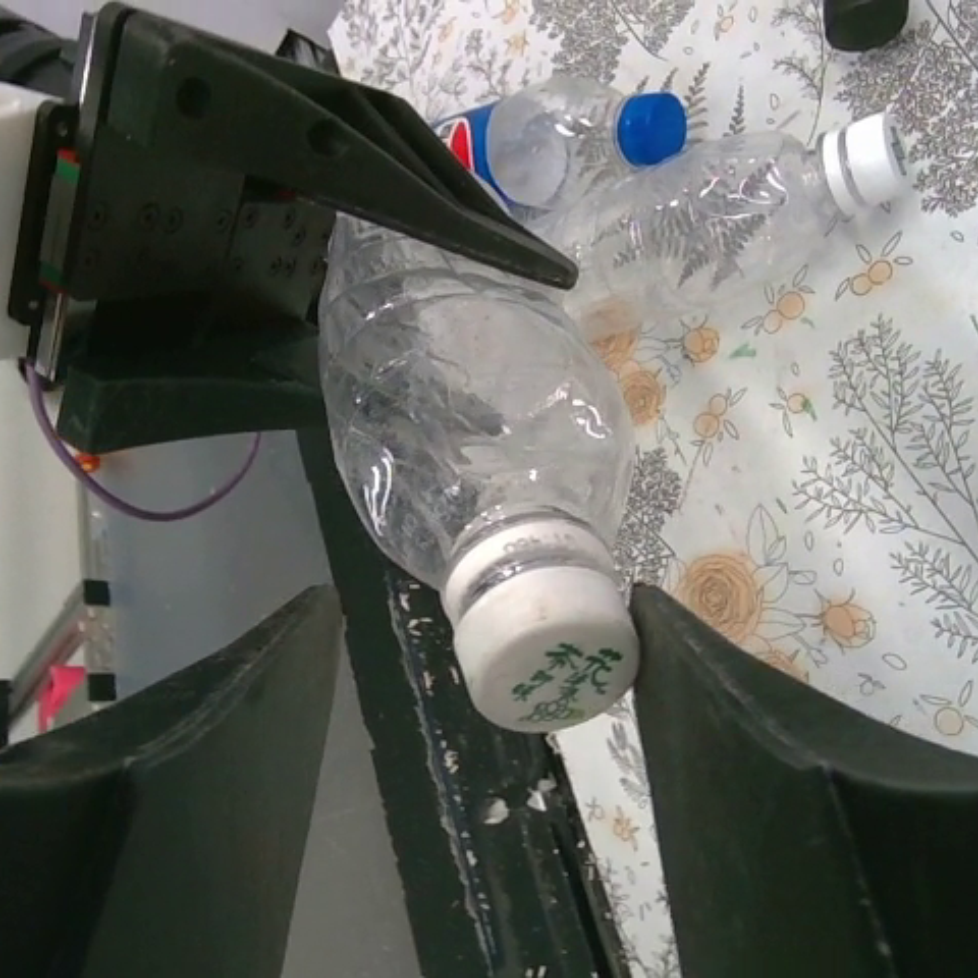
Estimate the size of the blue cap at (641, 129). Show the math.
True span ≈ 3.2 cm
Edge pixels: (616, 129), (685, 129)
Apparent span = 685 - 616 = 69 px
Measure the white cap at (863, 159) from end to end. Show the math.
True span ≈ 2.9 cm
Edge pixels: (851, 124), (880, 203)
Apparent span = sqrt((880 - 851)^2 + (203 - 124)^2) = 84 px
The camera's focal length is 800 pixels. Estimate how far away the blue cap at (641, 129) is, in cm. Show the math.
Depth = focal length * true span / apparent span = 800 * 3.2 / 69 = 37.1 cm
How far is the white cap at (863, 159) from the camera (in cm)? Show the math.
Depth = focal length * true span / apparent span = 800 * 2.9 / 84 = 27.6 cm
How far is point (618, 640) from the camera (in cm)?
12.7
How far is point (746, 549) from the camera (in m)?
0.333
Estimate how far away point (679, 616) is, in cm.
12.2
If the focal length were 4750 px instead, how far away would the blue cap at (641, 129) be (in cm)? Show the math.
Depth = focal length * true span / apparent span = 4750 * 3.2 / 69 = 220.3 cm
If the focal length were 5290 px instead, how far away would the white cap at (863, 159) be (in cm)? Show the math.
Depth = focal length * true span / apparent span = 5290 * 2.9 / 84 = 182.6 cm
